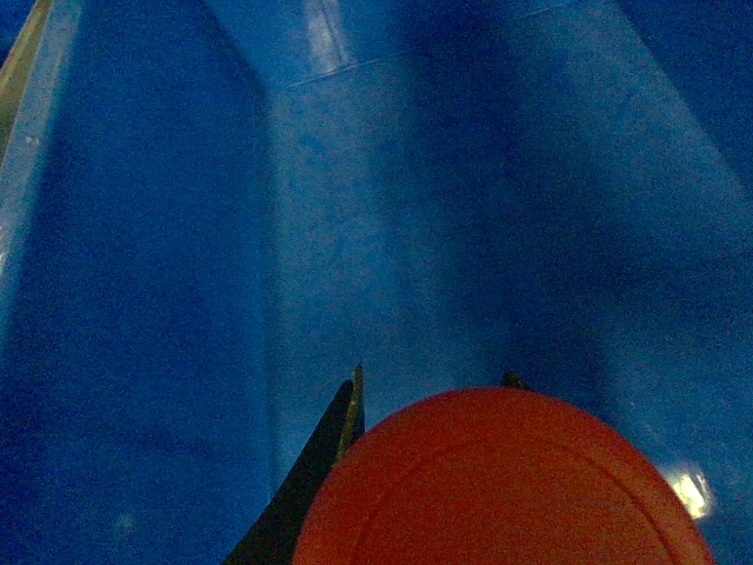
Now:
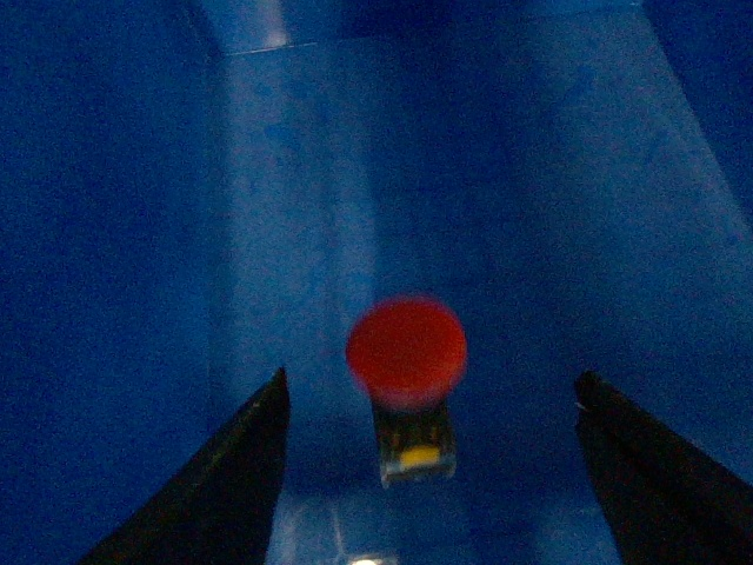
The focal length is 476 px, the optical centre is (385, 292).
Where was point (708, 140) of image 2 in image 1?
[678, 87]
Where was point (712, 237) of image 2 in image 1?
[688, 165]
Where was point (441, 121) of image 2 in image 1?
[441, 112]
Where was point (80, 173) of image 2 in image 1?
[167, 160]
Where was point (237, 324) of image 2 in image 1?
[287, 285]
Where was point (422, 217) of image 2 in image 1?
[430, 186]
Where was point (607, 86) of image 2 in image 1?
[581, 61]
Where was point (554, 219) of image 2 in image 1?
[542, 172]
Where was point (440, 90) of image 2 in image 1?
[438, 88]
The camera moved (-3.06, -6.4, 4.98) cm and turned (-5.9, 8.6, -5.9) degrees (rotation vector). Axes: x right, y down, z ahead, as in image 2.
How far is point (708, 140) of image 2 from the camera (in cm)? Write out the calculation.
Same point in image 1: (678, 87)
Lens distortion: small
Without the rotation = (678, 87) rotated by (5.9, -8.6, 5.9) degrees = (618, 73)
Shift in x = 618 - 708 = -90 px
Pixels from centre = 618 - 385 = 233 px
Depth = (focal length × move right - pixels from centre × move ahead) / shift = (476 × (-3.06) - 233 × 4.98) / (-90) = (-1456.56 - 1160.34) / (-90) = -2616.9 / (-90) = 29.1 cm
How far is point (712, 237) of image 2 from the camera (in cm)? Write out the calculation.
Same point in image 1: (688, 165)
Lens distortion: small
Without the rotation = (688, 165) rotated by (5.9, -8.6, 5.9) degrees = (616, 151)
Shift in x = 616 - 712 = -96 px
Pixels from centre = 616 - 385 = 231 px
Depth = (focal length × move right - pixels from centre × move ahead) / shift = (476 × (-3.06) - 231 × 4.98) / (-96) = (-1456.56 - 1150.38) / (-96) = -2606.94 / (-96) = 27.2 cm
